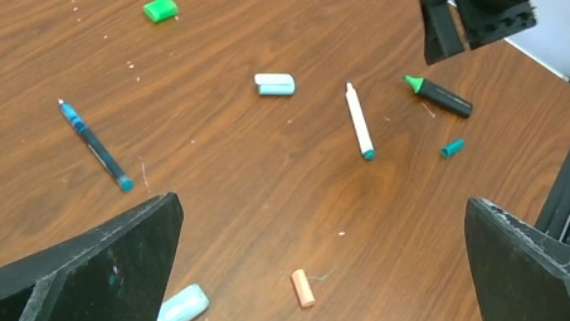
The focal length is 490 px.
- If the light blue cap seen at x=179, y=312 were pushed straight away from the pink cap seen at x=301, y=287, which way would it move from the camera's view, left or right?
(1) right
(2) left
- (2) left
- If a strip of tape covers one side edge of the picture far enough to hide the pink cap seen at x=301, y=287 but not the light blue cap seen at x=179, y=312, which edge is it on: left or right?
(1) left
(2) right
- (2) right
